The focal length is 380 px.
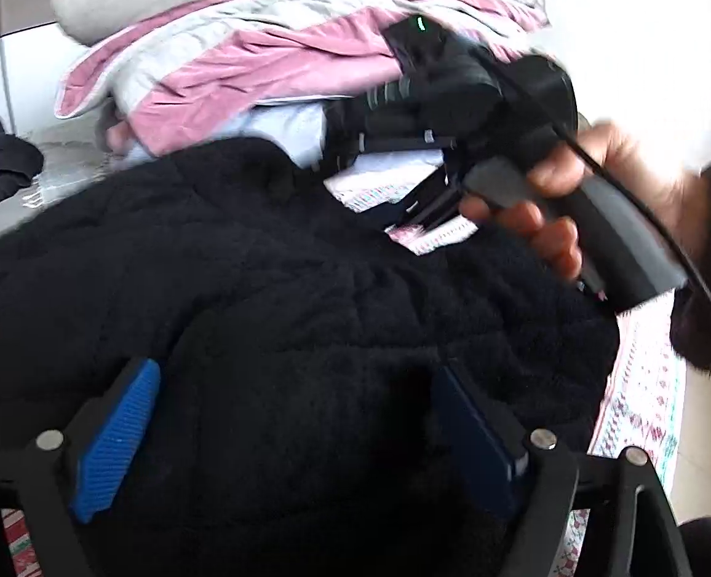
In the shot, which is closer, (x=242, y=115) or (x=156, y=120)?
(x=156, y=120)

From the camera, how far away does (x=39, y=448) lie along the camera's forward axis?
5.5cm

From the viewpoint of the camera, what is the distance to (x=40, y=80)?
1009 millimetres

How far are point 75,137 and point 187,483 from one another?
993 mm

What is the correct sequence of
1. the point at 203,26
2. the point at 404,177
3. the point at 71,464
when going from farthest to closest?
the point at 404,177
the point at 203,26
the point at 71,464

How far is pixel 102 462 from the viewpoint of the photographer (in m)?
0.063

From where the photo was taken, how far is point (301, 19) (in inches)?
14.86

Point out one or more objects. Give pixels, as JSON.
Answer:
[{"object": "big black fluffy garment", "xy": [280, 274]}, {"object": "cable", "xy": [691, 270]}]

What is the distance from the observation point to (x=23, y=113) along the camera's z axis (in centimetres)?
101.1

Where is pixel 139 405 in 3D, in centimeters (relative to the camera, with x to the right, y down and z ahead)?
(-5.8, 3.4, 8.9)

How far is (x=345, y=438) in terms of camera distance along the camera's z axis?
0.348 ft

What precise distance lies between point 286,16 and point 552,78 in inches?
14.11

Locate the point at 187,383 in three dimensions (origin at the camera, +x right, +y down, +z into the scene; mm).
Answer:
(-53, 31, 110)

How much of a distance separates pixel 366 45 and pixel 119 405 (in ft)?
1.618

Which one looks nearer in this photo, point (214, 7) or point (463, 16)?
point (214, 7)

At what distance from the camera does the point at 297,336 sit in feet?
0.407

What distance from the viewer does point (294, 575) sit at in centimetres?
8.1

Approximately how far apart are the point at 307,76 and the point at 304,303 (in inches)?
15.77
